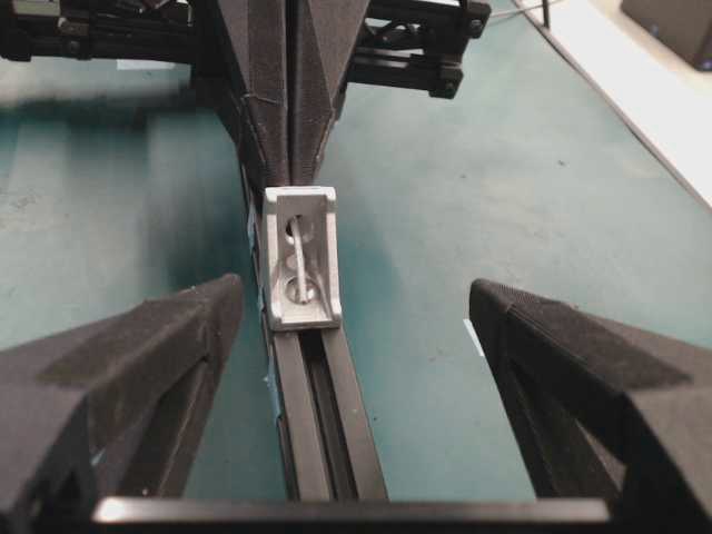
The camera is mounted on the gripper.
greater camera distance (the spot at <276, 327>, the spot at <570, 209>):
spot at <570, 209>
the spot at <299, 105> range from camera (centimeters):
19.0
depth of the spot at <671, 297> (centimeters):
27.0
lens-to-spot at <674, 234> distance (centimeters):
30.2
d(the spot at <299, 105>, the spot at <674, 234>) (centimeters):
19.2
